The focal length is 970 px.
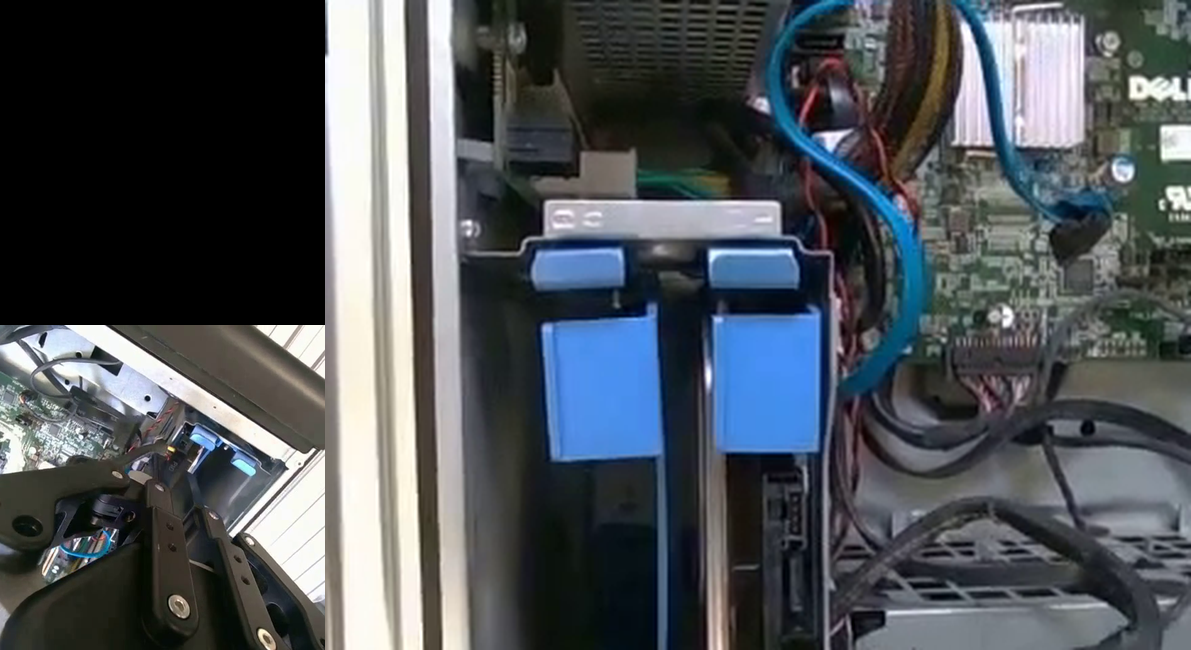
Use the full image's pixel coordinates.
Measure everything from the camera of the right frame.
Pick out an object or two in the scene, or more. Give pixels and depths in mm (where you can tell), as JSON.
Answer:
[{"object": "disk", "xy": [769, 385], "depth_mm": 183}, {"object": "blue cable", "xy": [783, 58]}]

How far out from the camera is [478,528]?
0.645 ft

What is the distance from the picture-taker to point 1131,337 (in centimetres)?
33.1

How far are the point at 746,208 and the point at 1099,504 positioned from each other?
214 millimetres

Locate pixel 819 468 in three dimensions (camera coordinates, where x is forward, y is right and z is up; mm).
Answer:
(192, 12, -29)

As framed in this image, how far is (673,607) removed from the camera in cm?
22.0

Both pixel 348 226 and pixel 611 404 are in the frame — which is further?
pixel 348 226

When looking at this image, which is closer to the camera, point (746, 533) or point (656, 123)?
point (746, 533)

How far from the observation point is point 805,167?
253 millimetres

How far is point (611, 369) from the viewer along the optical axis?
18.1 cm

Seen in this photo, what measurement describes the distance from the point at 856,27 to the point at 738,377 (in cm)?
16.9

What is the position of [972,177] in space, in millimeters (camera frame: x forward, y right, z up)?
(327, 71, 49)

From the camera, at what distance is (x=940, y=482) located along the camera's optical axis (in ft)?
1.091

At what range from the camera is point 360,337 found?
32.4cm

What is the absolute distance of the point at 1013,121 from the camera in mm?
320

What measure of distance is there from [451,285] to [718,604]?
7.9cm

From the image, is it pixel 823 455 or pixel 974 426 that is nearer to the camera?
pixel 823 455

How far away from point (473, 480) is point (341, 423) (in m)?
0.155
